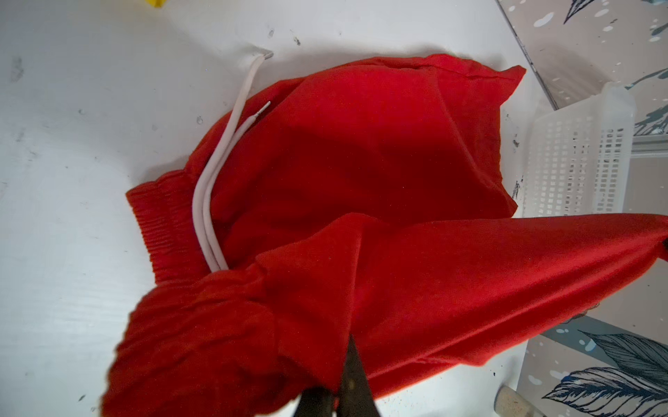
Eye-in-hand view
What distance separates the spot at pixel (x=171, y=249) from the camera (cm)?
Answer: roughly 15.5 centimeters
Distance of the spot at pixel (x=171, y=249) relative to the spot at pixel (x=482, y=186) (cm)?
Answer: roughly 38.1 centimeters
Find out if the spot at pixel (x=69, y=384) is farther than 40 centimeters from the camera
Answer: no
Need depth of the spot at pixel (x=482, y=186) from the camera. Give it in cm.
Answer: roughly 34.5 centimeters
What's the camera's distance to the spot at pixel (x=566, y=313) (cm)?
Answer: roughly 15.4 centimeters
Quick one: depth of the spot at pixel (x=85, y=153) (cm)?
Answer: roughly 14.9 centimeters
From this vantage point, how far off is the spot at pixel (x=299, y=125) (cm)?
Answer: roughly 19.2 centimeters
